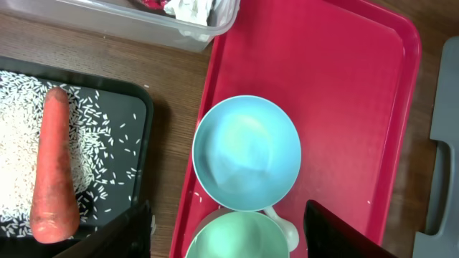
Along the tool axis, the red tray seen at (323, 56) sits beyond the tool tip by 259 millimeters.
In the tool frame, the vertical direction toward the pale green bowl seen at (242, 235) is down.
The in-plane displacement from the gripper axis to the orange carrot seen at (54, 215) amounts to 161 millimeters to the left and 92 millimeters down.
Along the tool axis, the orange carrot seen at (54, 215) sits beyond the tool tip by 85 millimeters.
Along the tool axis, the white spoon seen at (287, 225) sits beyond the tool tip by 152 millimeters.
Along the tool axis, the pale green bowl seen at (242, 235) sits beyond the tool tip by 135 millimeters.
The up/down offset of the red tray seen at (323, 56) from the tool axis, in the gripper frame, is 23 millimeters up.
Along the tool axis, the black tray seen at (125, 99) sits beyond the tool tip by 174 millimeters.
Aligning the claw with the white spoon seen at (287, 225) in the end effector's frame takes 78 millimeters to the right and 180 millimeters down.
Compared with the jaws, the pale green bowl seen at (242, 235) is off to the right.
